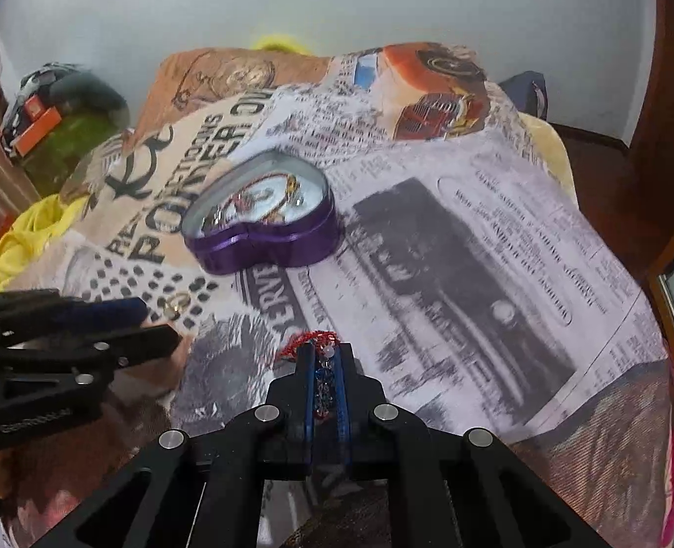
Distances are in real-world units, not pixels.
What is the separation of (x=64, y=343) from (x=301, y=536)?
0.130 meters

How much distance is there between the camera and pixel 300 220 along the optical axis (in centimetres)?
16.0

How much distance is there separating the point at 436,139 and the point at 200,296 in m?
0.256

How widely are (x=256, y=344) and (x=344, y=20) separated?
137.5cm

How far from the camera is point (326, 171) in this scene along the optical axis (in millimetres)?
240

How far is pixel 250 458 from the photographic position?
60 millimetres

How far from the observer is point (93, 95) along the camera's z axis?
3.187ft

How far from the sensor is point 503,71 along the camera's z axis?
1.056 metres

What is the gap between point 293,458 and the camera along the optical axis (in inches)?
2.54

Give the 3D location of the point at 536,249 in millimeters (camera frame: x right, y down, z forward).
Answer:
(126, -16, 162)

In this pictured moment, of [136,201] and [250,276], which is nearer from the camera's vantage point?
[250,276]

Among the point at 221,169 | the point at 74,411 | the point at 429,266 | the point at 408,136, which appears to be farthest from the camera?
the point at 408,136

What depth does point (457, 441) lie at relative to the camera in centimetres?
6.9

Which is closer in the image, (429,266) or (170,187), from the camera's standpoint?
(429,266)

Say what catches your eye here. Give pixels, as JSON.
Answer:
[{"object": "red cord bracelet", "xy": [315, 337]}]

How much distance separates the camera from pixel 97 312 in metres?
0.139

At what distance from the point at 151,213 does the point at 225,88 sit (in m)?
0.386

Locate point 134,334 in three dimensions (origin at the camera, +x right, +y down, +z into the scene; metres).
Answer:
(-0.100, 0.030, 0.125)
